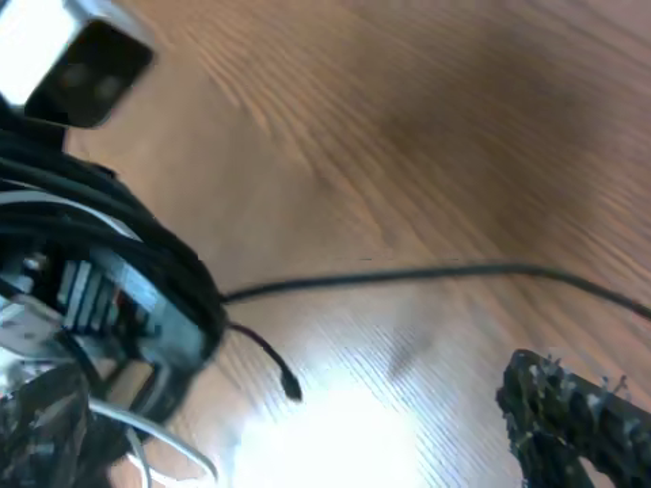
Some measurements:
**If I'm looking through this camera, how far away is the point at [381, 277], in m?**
0.350 m

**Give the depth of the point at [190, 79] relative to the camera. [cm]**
51.9 cm

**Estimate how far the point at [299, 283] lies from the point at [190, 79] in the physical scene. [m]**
0.306 m

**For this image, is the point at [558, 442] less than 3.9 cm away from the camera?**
no

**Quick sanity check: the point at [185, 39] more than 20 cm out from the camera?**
yes

